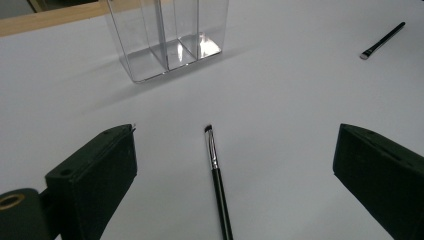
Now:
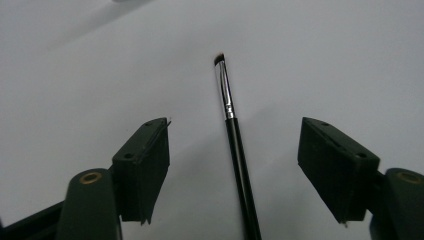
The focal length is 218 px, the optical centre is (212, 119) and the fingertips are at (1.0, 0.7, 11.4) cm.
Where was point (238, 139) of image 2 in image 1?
[220, 183]
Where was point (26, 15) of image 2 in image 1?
[67, 88]
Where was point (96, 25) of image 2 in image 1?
[120, 98]
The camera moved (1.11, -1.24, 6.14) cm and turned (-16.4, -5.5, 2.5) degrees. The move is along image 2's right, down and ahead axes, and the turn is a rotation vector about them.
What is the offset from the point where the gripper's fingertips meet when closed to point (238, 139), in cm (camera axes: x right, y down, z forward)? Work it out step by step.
Match in image 1: (220, 183)
Lens distortion: small
With the camera's turn undone = (220, 183) rotated by (16.4, 5.5, -2.5) degrees = (242, 118)
Parallax in y = 118 - 139 = -21 px
Pixels from centre = 118 - 119 = -1 px
Depth = (focal length * move down - pixels from centre * move ahead) / parallax = (218 * (-1.24) - (-1) * 6.14) / (-21) = (-270.32 - (-6.14)) / (-21) = -264.18 / (-21) = 12.6 cm
Right of the camera = (x - centre x) * depth / focal length = (238 - 212) * 12.6 / 218 = 1.5 cm
Down from the camera = (y - centre y) * depth / focal length = (139 - 119) * 12.6 / 218 = 1.2 cm
Offset = (right, down, depth) - fingertips = (1.5, 1.2, 12.6) - (1.0, 0.7, 11.4) = (0.5, 0.5, 1.2) cm
Is that point where the fingertips would close? maybe
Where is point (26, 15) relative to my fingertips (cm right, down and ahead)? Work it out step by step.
Match in image 1: (67, 88)
Lens distortion: small
With the camera's turn undone = (67, 88) rotated by (16.4, 5.5, -2.5) degrees = (83, 30)
Parallax in x = 83 - 26 = 57 px
Pixels from centre = 83 - 212 = -129 px
Depth = (focal length * move right - pixels from centre * move ahead) / parallax = (218 * 1.11 - (-129) * 6.14) / 57 = (241.98 - (-792.06)) / 57 = 1034.04 / 57 = 18.1 cm
Right of the camera: about -15.6 cm
Down from the camera: about -8.8 cm
Offset = (right, down, depth) - fingertips = (-15.6, -8.8, 18.1) - (1.0, 0.7, 11.4) = (-16.6, -9.5, 6.7) cm
Is that point where the fingertips would close? no
